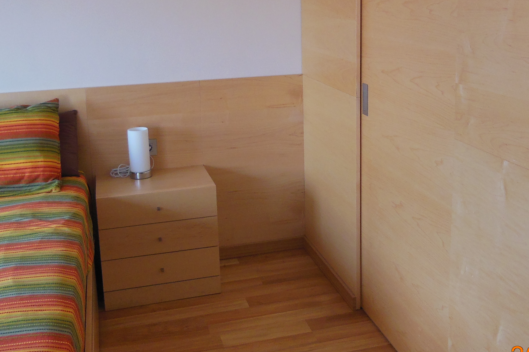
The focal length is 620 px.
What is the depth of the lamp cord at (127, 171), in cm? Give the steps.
Edge pixels: (110, 176), (154, 165)
Physical size ≈ 23.1 cm
Size in the image = √((154 − 110)² + (176 − 165)²) = 45 px
Distance from the camera = focal length × physical size / size in the image = 620 × 23.1 / 45 = 318.3 cm
